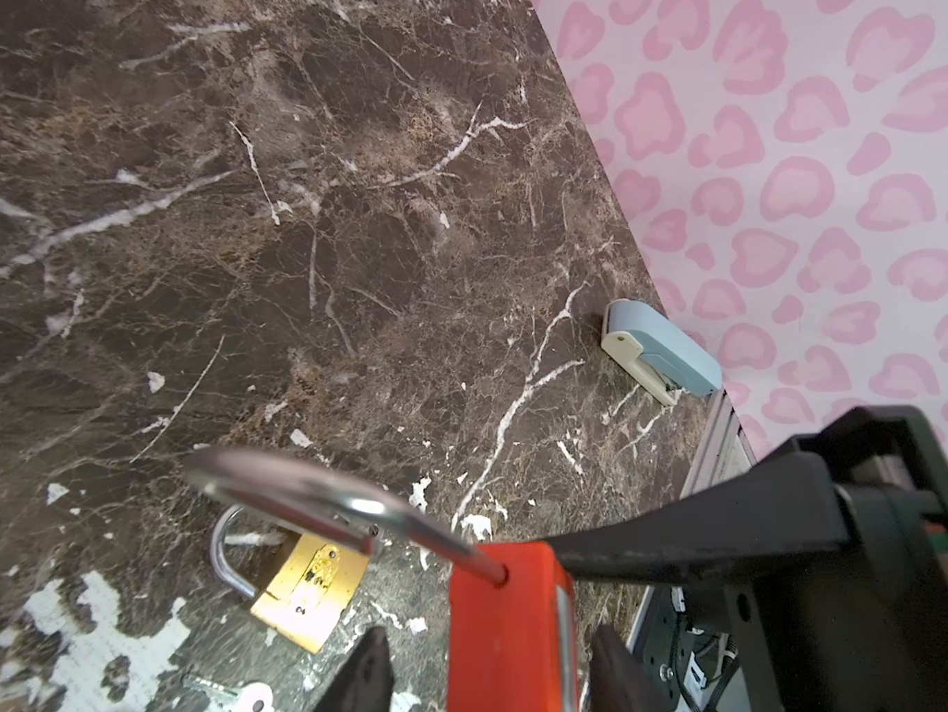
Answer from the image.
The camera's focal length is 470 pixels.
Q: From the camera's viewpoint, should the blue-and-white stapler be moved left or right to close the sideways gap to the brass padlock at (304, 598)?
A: Left.
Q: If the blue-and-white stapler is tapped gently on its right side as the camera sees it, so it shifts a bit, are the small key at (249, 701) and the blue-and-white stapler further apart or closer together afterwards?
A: Closer together.
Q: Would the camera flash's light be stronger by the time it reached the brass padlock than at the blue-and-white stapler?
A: Yes.
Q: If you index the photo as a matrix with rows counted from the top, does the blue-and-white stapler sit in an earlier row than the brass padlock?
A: Yes.
